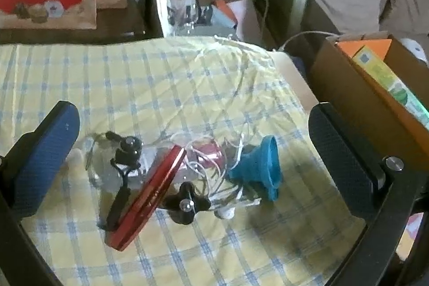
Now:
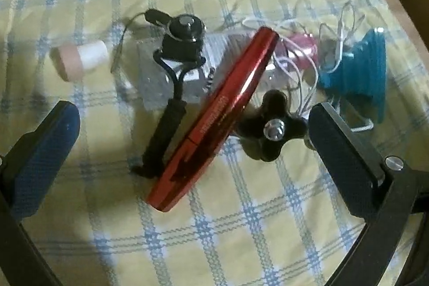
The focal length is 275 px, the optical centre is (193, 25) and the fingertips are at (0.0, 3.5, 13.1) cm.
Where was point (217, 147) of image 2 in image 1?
[149, 214]
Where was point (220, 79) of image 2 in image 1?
[150, 175]
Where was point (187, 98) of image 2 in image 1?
[131, 186]
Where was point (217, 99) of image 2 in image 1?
[147, 187]
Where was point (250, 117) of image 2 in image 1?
[173, 198]
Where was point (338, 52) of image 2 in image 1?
[237, 155]
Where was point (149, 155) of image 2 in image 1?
[110, 218]
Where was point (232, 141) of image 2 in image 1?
[162, 212]
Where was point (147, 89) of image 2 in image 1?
[108, 180]
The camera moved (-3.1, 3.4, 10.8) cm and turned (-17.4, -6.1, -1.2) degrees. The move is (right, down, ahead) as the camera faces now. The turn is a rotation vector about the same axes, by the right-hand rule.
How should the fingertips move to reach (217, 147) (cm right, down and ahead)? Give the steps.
Match in image 1: (149, 214)
Lens distortion: too large to triangulate
Depth ≈ 13.5 cm
Right of the camera ≈ 1.3 cm
Down from the camera ≈ 6.5 cm
Offset = (right, down, depth) − fingertips = (1.3, 6.5, 13.5) − (0.0, 3.5, 13.1) = (1.3, 3.0, 0.4) cm
If I closed now, would that point be between the fingertips? no
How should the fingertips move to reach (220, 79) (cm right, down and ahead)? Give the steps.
Match in image 1: (150, 175)
Lens distortion: too large to triangulate
Depth ≈ 15.3 cm
Right of the camera = (x − centre x) × depth ÷ focal length = (220 − 193) × 15.3 ÷ 275 = 1.5 cm
Down from the camera = (y − centre y) × depth ÷ focal length = (79 − 25) × 15.3 ÷ 275 = 3.0 cm
Offset = (right, down, depth) − fingertips = (1.5, 3.0, 15.3) − (0.0, 3.5, 13.1) = (1.5, -0.5, 2.2) cm
If I closed now, would that point be between the fingertips? no
